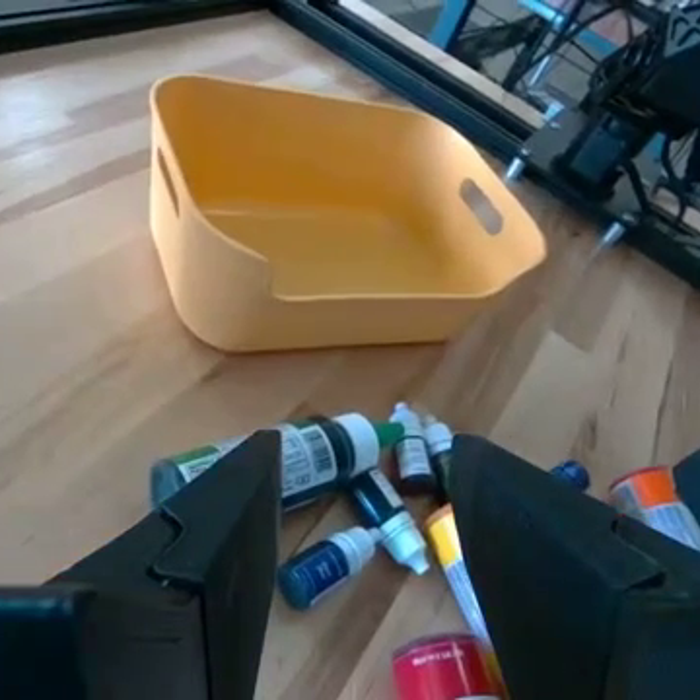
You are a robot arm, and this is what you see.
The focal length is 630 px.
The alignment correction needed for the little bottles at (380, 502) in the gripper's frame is 0.6 in right and 4.0 in down.
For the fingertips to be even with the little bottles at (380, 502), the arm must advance 5.6 in.
